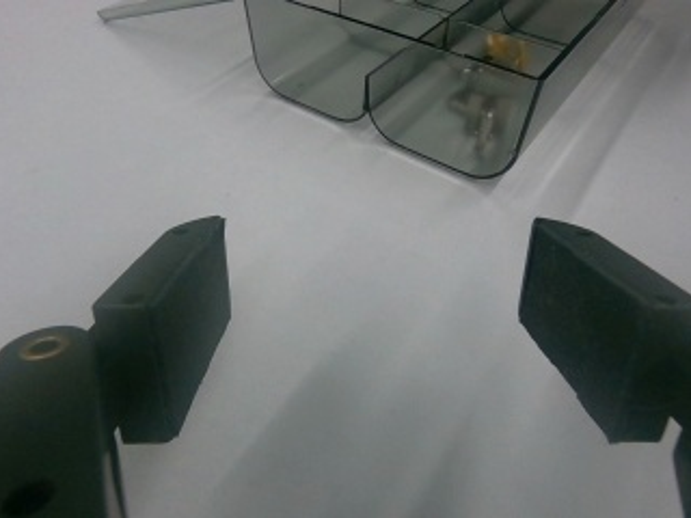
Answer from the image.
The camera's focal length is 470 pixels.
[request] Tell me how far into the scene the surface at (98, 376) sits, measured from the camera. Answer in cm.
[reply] About 6.5 cm.
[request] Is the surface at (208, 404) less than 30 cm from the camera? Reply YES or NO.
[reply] YES.
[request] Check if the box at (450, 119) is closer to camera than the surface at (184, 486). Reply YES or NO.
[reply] NO.
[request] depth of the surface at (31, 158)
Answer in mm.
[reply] About 185 mm.
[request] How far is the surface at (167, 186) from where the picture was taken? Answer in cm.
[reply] About 17.4 cm.
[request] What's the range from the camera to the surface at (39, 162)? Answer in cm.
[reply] About 18.4 cm.
